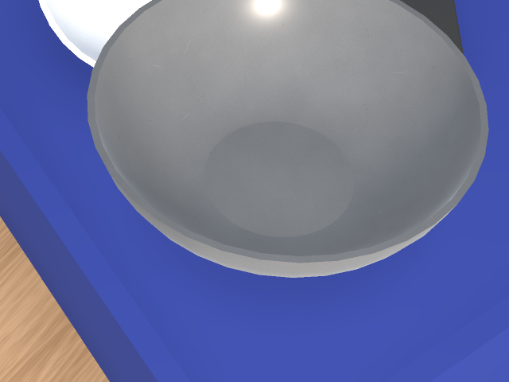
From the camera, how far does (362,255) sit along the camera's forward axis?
0.432 m

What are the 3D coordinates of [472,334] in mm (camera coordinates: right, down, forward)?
(72, 47, 386)

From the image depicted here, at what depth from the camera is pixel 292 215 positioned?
19.86 inches

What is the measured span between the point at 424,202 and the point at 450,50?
69 mm

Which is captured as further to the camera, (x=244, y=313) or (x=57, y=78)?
(x=57, y=78)

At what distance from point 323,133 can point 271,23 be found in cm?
5.6

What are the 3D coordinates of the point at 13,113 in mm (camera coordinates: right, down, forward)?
(-115, -37, 560)

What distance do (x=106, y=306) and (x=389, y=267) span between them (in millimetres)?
176

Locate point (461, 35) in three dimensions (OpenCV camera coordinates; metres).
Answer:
(0.104, -0.078, 0.587)

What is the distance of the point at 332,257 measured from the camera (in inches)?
16.94

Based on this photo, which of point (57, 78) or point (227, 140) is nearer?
point (227, 140)

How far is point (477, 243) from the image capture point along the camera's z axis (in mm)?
532

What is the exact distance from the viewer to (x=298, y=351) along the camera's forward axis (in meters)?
0.506

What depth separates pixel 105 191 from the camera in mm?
541

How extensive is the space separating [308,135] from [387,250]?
0.362 feet

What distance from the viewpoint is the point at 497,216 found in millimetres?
539

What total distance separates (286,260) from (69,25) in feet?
0.644

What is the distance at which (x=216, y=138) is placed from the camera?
529 mm

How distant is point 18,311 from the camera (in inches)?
20.28

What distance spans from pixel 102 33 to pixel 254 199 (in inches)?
4.85
